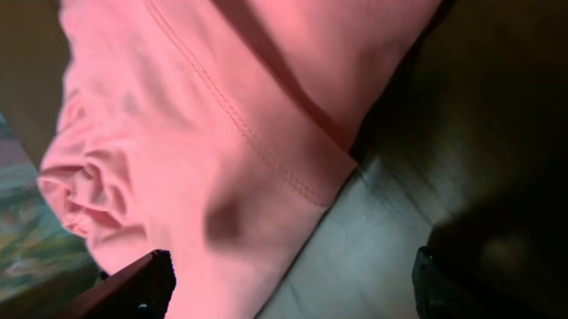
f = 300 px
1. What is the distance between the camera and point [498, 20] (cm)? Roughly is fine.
7 cm
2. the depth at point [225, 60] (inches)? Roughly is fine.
3 in
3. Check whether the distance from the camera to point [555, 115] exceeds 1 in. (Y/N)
Y
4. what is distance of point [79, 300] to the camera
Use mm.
63 mm
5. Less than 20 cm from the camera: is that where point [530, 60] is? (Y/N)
Y
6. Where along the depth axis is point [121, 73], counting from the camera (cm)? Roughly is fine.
11 cm
